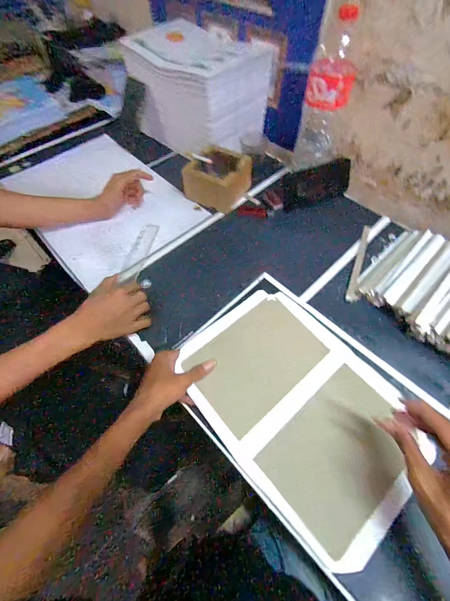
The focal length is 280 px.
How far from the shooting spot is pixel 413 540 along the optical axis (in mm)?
336

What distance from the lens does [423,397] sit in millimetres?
427

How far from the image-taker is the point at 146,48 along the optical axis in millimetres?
686

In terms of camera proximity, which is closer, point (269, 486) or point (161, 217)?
point (269, 486)

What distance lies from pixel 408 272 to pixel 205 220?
1.413 feet

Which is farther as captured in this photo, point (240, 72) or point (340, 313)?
point (240, 72)

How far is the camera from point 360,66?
21.88 inches

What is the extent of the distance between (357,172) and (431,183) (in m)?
0.159

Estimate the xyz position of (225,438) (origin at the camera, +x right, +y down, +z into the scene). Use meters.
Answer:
(0.001, 0.196, 0.392)

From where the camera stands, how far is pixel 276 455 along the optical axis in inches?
15.53

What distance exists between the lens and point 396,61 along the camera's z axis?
513 mm

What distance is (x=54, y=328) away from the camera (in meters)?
0.419

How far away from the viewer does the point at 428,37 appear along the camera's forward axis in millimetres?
463

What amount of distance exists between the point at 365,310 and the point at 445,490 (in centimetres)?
29.0

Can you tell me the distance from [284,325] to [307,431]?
0.170 metres

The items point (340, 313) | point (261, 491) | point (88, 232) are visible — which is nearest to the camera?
point (261, 491)

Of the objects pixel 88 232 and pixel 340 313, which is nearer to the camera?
pixel 340 313

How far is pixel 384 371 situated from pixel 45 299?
689 mm

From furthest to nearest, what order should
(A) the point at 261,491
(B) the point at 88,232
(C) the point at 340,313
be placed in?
(B) the point at 88,232, (C) the point at 340,313, (A) the point at 261,491

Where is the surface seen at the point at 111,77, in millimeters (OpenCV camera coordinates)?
(-357, -696, 862)

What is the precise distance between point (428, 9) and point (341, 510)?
0.770 m

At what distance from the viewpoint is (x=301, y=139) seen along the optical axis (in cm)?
64.2

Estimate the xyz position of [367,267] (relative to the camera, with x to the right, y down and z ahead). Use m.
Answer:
(0.290, -0.067, 0.560)
